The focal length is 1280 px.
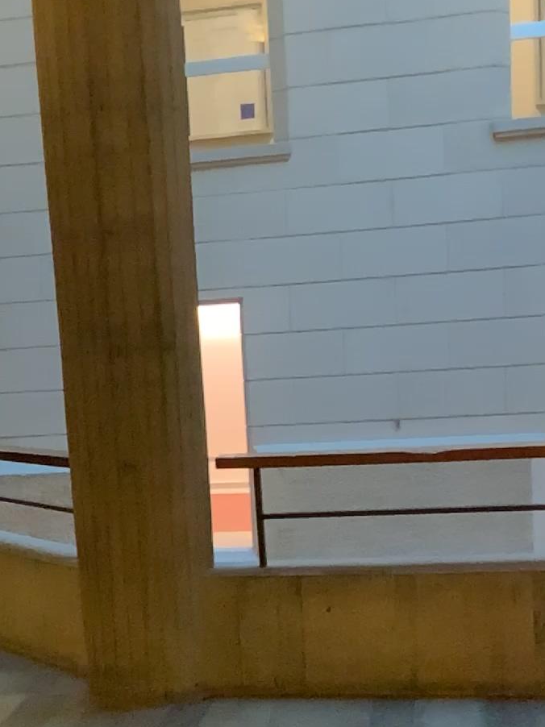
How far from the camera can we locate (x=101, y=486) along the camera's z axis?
4.74m

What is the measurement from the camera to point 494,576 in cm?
484

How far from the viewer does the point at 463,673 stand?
15.6ft

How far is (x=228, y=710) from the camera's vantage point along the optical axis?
474 centimetres

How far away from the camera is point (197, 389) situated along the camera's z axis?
4965 mm

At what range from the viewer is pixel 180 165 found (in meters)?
4.93

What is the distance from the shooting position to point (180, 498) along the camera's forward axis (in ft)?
15.9

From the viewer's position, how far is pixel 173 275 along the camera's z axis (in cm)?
484

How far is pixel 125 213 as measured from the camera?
471 cm
